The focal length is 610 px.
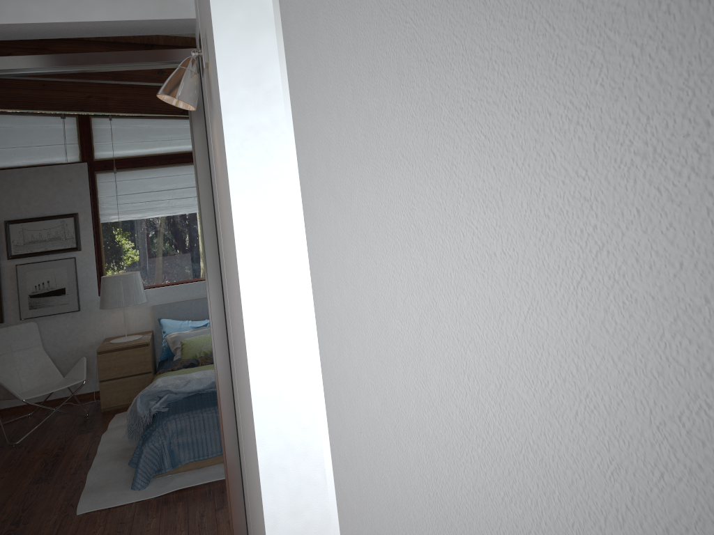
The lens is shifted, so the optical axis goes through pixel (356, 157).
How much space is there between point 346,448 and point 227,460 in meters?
1.86

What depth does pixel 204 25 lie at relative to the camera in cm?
181

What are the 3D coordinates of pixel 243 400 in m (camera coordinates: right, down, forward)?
(-0.32, 0.69, 1.71)

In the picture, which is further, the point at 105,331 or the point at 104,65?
the point at 105,331

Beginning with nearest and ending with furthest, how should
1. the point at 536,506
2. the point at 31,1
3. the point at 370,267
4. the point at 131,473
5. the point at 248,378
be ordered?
the point at 536,506 → the point at 370,267 → the point at 248,378 → the point at 31,1 → the point at 131,473

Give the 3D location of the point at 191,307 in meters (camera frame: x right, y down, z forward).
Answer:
(-1.61, 1.47, 5.92)

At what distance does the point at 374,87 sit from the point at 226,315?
197 cm

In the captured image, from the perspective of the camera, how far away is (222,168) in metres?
1.67

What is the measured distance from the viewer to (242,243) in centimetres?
147

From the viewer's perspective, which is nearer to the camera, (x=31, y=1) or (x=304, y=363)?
(x=304, y=363)

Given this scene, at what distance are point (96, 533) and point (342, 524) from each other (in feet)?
10.2

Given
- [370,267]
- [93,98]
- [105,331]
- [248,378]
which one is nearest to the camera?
[370,267]

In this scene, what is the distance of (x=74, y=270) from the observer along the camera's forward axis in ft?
18.8

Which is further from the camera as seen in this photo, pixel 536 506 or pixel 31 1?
pixel 31 1

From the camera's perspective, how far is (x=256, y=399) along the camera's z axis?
1.44 metres

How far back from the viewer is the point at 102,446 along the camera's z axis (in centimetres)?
418

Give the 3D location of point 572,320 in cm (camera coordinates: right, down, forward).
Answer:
(7, 5, 19)

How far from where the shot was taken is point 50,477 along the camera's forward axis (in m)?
3.79

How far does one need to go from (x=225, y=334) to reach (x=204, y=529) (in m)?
1.38

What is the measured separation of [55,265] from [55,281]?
0.50ft

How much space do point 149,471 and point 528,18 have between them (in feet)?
13.1

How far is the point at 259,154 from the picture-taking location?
151 cm

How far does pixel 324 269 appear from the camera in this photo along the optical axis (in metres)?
0.53
